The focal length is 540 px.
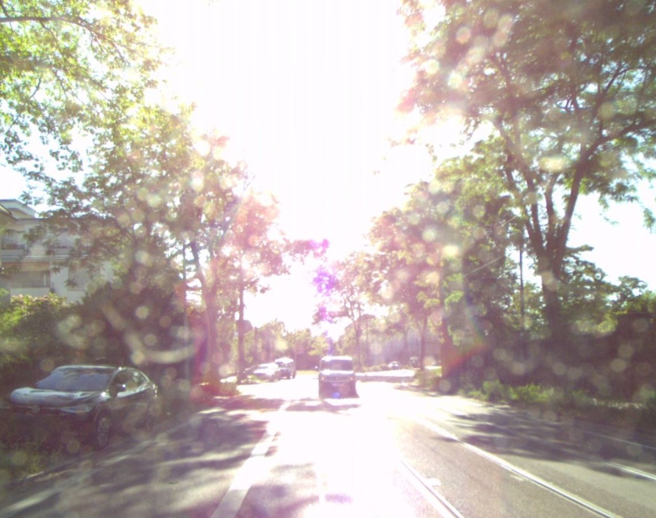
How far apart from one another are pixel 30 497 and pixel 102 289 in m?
23.0

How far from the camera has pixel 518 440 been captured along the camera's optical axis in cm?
1079

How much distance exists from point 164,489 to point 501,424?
29.9ft

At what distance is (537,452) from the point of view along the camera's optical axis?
929 cm

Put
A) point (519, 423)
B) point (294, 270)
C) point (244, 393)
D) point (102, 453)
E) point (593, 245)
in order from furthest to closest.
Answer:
1. point (593, 245)
2. point (294, 270)
3. point (244, 393)
4. point (519, 423)
5. point (102, 453)

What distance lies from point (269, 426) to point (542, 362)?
14.9 meters

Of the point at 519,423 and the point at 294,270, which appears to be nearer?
the point at 519,423

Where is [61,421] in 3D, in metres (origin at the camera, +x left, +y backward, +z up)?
(4.74, -9.29, -2.89)

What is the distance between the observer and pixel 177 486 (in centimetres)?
719

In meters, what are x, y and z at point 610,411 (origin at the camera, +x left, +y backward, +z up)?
(-6.78, -12.49, -3.65)

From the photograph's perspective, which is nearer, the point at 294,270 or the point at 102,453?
the point at 102,453

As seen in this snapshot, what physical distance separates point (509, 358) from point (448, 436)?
58.9 feet

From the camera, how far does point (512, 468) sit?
7.77 metres

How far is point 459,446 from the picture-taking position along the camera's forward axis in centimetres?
1004

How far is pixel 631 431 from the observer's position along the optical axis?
428 inches

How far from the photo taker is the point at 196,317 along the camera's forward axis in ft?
114

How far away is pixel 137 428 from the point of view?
506 inches

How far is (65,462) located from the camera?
9175mm

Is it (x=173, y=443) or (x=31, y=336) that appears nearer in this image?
(x=173, y=443)

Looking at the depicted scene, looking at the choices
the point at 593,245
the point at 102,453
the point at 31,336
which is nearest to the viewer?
the point at 102,453

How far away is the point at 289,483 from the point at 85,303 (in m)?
30.1

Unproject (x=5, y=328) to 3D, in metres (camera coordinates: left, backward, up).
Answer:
(10.89, -18.29, -2.44)

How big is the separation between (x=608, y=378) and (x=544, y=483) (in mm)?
13347
